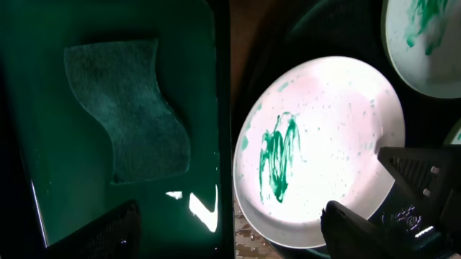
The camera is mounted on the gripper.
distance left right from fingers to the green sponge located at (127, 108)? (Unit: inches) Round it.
3 inches left
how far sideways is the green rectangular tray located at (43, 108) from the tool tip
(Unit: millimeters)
162 millimeters left
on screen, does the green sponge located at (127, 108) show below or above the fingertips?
Above
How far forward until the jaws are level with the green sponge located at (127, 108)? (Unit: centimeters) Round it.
11 centimeters
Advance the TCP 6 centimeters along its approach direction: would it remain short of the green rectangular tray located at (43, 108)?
Yes
